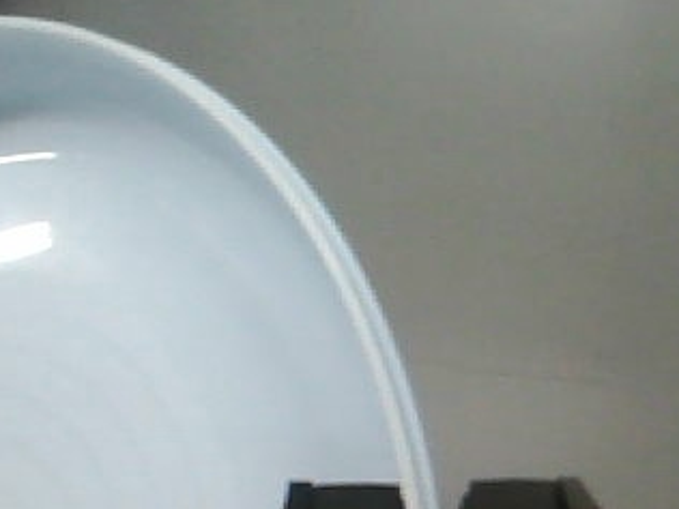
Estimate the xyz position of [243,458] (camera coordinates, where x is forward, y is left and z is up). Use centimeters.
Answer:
(15.1, 1.3, -2.9)

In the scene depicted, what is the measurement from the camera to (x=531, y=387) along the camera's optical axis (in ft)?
4.425

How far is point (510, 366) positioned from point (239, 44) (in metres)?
1.070

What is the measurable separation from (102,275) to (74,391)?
1.8 cm

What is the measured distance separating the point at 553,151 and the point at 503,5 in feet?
1.567

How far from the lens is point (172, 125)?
0.523 ft

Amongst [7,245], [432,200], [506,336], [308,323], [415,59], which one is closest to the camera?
[308,323]

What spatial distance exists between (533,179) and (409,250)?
0.232 m

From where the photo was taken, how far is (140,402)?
0.527 ft

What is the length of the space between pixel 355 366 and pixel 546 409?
1.216 meters

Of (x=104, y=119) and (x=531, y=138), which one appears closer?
(x=104, y=119)

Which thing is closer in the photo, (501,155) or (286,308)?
(286,308)

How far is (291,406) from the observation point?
0.149 meters

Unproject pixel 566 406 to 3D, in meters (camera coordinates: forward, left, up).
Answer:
(1.312, -0.283, -0.192)

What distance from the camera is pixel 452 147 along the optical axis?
175.8cm

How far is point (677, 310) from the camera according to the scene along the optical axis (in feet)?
4.521

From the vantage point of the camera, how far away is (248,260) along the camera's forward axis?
0.514ft

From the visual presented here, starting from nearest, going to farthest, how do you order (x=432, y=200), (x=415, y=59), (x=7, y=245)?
(x=7, y=245), (x=432, y=200), (x=415, y=59)

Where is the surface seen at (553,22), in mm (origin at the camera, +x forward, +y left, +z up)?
(1954, -395, 430)

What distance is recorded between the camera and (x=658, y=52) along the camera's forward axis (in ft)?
5.925

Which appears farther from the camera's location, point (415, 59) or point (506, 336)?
point (415, 59)

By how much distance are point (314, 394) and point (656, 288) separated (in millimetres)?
1341

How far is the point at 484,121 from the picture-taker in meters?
1.790
